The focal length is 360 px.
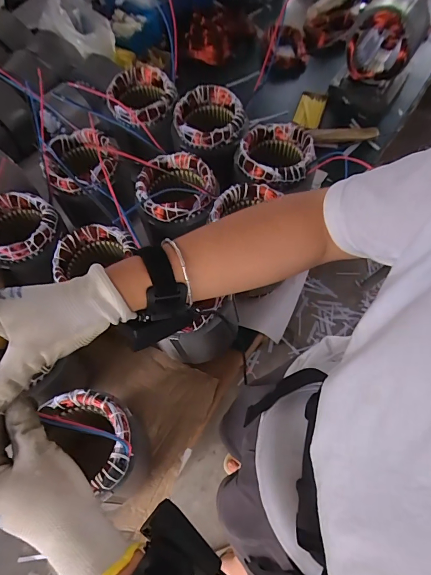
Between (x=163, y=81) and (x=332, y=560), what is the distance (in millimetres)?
885

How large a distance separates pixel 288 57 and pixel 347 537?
1242 millimetres

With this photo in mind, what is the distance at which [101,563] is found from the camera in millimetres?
222

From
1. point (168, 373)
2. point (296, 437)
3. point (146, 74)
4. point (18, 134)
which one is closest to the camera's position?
point (296, 437)

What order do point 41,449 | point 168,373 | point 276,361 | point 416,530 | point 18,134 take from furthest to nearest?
1. point 276,361
2. point 18,134
3. point 168,373
4. point 41,449
5. point 416,530

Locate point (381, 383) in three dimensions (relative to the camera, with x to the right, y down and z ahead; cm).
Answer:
(11.0, 6.5, 23.2)

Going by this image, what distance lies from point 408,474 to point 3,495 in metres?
0.265

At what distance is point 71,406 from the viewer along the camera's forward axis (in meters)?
0.471

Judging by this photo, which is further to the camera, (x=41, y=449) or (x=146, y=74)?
(x=146, y=74)

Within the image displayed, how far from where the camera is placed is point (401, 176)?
0.892 ft

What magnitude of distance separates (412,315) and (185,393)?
46.2 cm

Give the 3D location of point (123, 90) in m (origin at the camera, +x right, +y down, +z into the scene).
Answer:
(-0.202, -0.421, 0.851)

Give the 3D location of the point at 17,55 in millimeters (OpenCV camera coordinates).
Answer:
(-447, -512, 889)

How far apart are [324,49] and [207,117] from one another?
586 millimetres

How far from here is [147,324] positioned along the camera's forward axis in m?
0.338

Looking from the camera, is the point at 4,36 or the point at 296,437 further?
the point at 4,36

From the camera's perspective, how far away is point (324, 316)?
156.9cm

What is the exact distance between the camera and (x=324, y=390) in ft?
0.935

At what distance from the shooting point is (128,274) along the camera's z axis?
294 mm

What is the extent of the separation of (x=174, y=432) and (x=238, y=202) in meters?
0.417

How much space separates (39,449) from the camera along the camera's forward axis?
0.834 feet

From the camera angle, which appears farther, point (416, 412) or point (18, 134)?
point (18, 134)

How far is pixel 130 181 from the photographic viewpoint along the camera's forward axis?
0.879 metres
